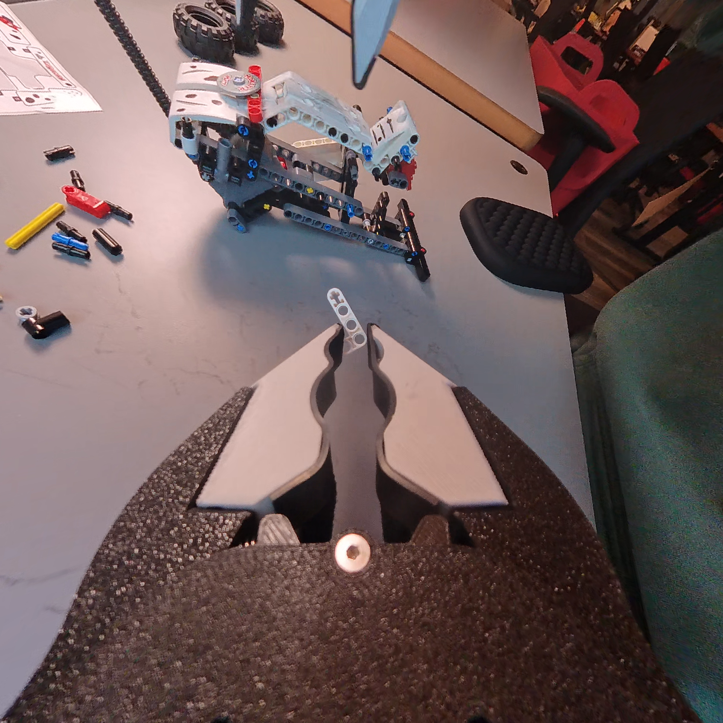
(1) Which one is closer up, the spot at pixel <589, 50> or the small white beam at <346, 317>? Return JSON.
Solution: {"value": "small white beam at <346, 317>"}
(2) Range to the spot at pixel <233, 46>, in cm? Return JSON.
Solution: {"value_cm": 31.8}
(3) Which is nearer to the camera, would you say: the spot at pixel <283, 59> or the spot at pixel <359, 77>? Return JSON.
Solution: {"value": "spot at pixel <359, 77>"}
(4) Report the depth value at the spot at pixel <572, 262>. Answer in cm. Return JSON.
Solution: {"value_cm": 37.0}
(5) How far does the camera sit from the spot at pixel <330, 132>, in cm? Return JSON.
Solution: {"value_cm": 18.7}
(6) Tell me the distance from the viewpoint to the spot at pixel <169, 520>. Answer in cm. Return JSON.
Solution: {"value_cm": 6.1}
